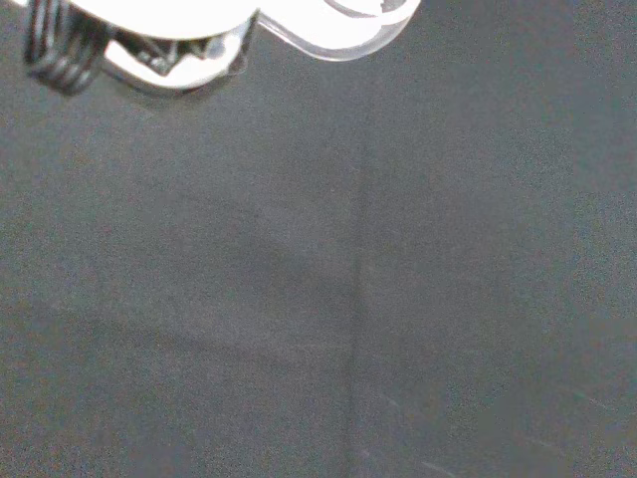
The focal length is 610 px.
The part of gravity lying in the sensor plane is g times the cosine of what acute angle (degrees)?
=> 56 deg.
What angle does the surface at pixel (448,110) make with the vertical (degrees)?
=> 90 deg.
